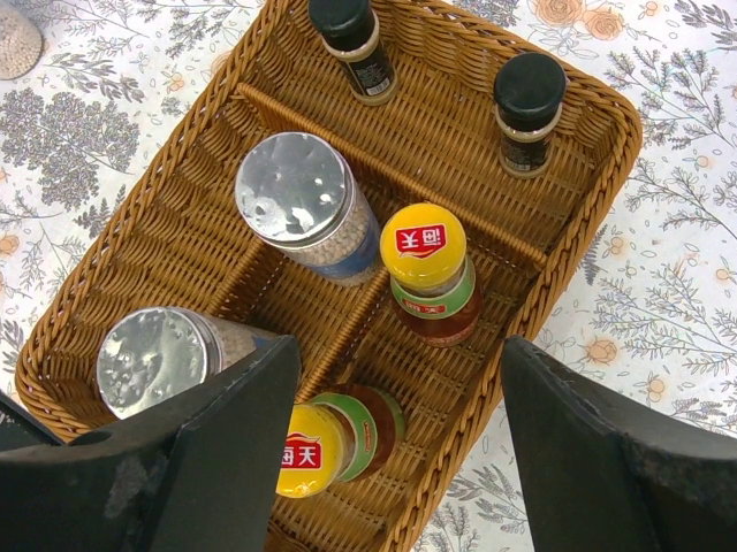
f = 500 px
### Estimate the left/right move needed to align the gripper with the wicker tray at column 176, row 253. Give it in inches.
7 in left.

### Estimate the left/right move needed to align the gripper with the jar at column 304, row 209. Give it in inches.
2 in left.

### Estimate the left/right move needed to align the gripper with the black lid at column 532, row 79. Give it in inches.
3 in right.

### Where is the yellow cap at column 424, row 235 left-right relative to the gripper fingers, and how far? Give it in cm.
1 cm right.

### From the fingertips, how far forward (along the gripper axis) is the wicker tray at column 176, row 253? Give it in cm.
~19 cm.

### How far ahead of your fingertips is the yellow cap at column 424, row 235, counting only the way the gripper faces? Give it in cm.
~5 cm.

